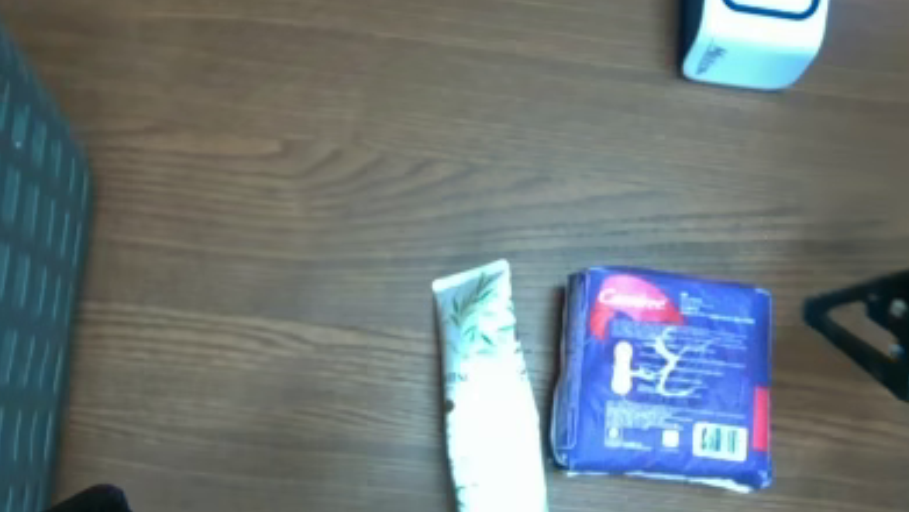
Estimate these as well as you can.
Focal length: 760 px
Does the left half of the photo contain less or more of the tissue pack than the right half?
A) less
B) more
-> A
If a tape measure were stretched from the tube to the tissue pack, which way would it unroll in the image, right or left?
A) left
B) right
-> B
